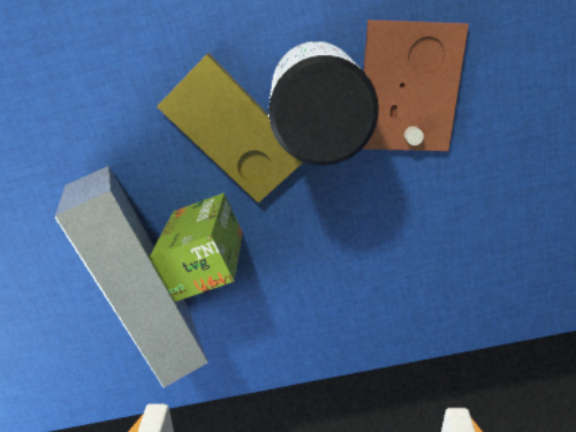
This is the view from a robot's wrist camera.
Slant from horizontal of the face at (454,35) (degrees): 0
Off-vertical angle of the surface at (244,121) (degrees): 90
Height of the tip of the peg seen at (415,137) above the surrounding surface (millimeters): 11
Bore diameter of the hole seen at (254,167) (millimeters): 31
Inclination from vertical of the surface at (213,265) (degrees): 90
